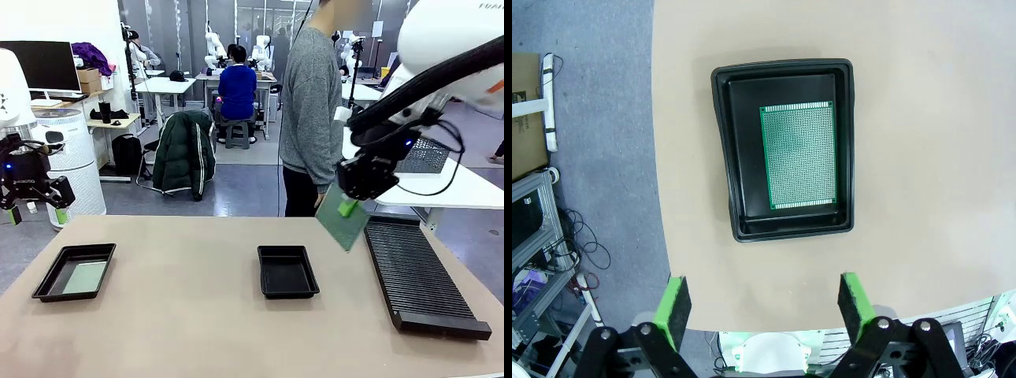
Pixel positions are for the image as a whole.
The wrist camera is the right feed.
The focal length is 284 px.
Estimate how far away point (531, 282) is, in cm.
133.5
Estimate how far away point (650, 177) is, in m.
1.21
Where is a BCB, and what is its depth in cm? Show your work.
Position in the image: (799, 155)
Edges: (765, 158), (834, 151)
Size in pixels = √((834 - 765)² + (158 - 151)²) = 69 px
Physical size ≈ 7.9 cm
Depth = focal length · physical size / size in pixels = 284 · 7.9 / 69 = 32.5 cm
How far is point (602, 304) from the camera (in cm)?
149.9
